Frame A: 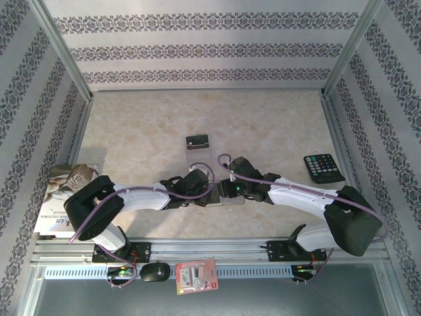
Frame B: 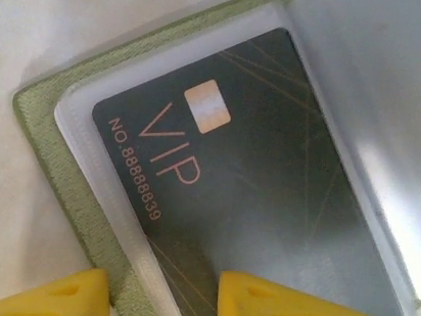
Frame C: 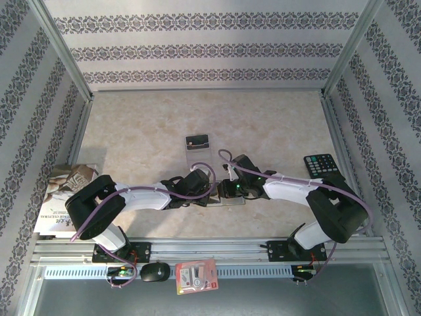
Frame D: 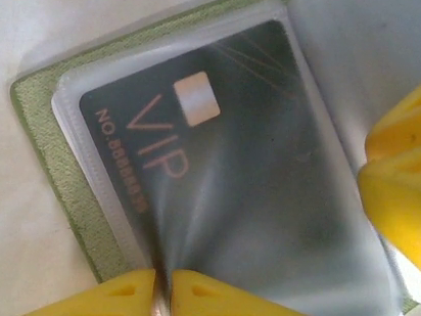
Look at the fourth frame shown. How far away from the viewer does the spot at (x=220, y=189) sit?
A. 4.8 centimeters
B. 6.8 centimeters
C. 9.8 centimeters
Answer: C. 9.8 centimeters
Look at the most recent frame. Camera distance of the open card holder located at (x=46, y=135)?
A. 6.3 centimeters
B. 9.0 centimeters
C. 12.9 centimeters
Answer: B. 9.0 centimeters
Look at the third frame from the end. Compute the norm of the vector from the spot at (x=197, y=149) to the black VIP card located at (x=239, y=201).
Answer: 1.6 centimeters.
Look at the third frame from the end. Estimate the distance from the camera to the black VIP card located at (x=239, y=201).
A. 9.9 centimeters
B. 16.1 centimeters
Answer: A. 9.9 centimeters
